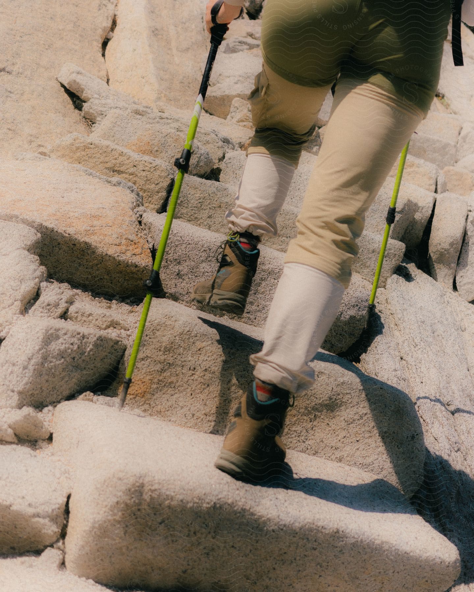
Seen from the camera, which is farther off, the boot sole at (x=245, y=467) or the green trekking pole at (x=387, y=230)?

green trekking pole

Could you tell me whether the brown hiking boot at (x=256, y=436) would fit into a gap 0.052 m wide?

no

